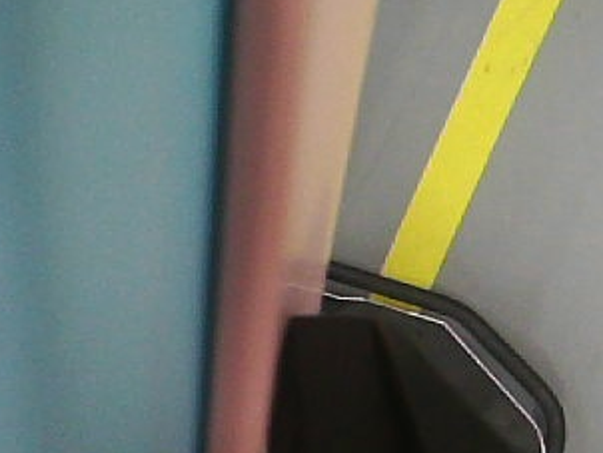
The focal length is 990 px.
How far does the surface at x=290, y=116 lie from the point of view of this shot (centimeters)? approximately 10.4 centimetres
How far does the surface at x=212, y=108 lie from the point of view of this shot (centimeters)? approximately 9.5 centimetres
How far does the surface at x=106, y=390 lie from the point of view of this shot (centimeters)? approximately 8.7 centimetres
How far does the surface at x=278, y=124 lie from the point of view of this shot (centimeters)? approximately 10.2 centimetres
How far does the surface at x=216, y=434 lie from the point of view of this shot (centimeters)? approximately 10.1 centimetres
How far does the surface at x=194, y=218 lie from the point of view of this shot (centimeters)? approximately 9.4 centimetres
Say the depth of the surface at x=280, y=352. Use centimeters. approximately 11.0 centimetres
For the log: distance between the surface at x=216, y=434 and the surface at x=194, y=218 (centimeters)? approximately 2.2 centimetres
